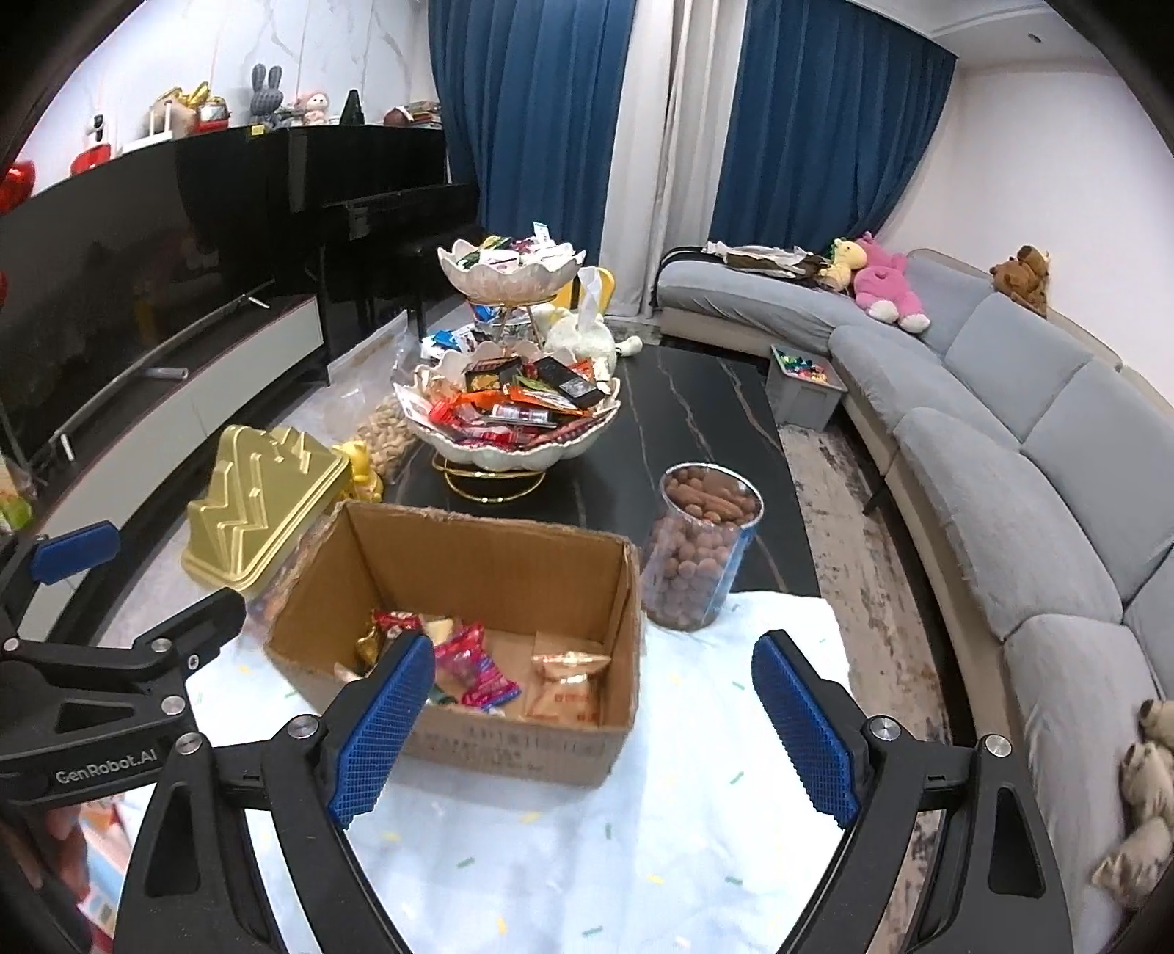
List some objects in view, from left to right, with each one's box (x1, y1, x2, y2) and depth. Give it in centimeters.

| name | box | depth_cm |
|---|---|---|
| gold plastic box | [181, 426, 351, 600] | 34.3 |
| brown cardboard box | [266, 501, 641, 785] | 36.5 |
| clear plastic bag | [321, 385, 379, 445] | 51.1 |
| clear plastic bag | [390, 327, 423, 386] | 61.7 |
| beige snack packet | [525, 651, 610, 726] | 33.3 |
| clear plastic jar | [641, 463, 764, 631] | 43.1 |
| gray storage box | [766, 346, 846, 431] | 153.4 |
| pink plush toy | [853, 264, 930, 335] | 166.4 |
| pink plush toy | [856, 232, 908, 273] | 181.5 |

